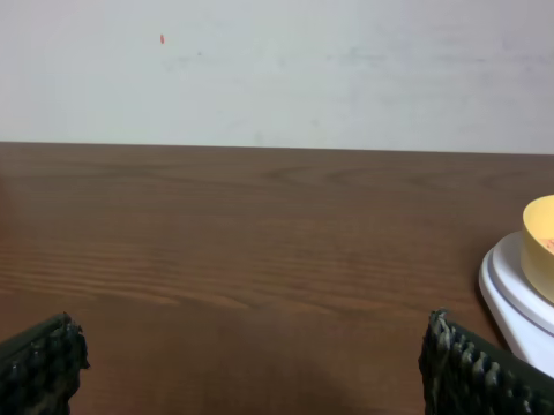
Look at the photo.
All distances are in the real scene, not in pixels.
- How much is the distance from the spot at (548, 219) to the spot at (484, 270)?
- Between the spot at (548, 219) and the spot at (484, 270), the distance is 6 centimeters.
- Tell me which of the spot at (244, 329) and the spot at (232, 131) is more distant from the lens.
- Of the spot at (244, 329) and the spot at (232, 131), the one with the larger depth is the spot at (232, 131).
- Guess how far the spot at (433, 323) is from the lens.
- From the lens, the spot at (433, 323) is about 10 centimeters away.
- Quick check: how far is the spot at (433, 323) from the spot at (244, 329)?
- The vector from the spot at (433, 323) to the spot at (244, 329) has a length of 22 centimeters.
- Next: depth of the spot at (484, 270) minus depth of the spot at (519, 327).
- The additional distance from the camera to the spot at (484, 270), beyond the spot at (519, 327), is 5 centimeters.
- How far apart are the spot at (232, 131) and the spot at (519, 327) in real space, point to point?
- The distance from the spot at (232, 131) to the spot at (519, 327) is 46 centimeters.
- What's the range from the camera to the spot at (548, 219)?
- The range from the camera to the spot at (548, 219) is 32 centimeters.
